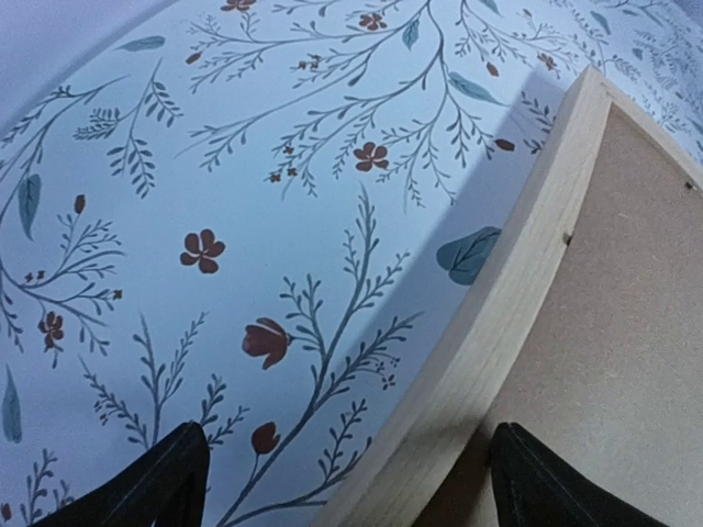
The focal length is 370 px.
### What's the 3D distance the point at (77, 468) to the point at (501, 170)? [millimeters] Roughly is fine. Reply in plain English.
A straight line from the point at (77, 468) to the point at (501, 170) would be 208mm long.

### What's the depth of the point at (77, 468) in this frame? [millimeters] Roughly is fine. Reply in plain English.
From where the picture was taken, the point at (77, 468) is about 97mm away.

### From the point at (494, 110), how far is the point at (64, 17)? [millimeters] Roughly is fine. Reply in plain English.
A straight line from the point at (494, 110) to the point at (64, 17) would be 234mm long.

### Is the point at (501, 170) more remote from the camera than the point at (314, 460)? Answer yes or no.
yes

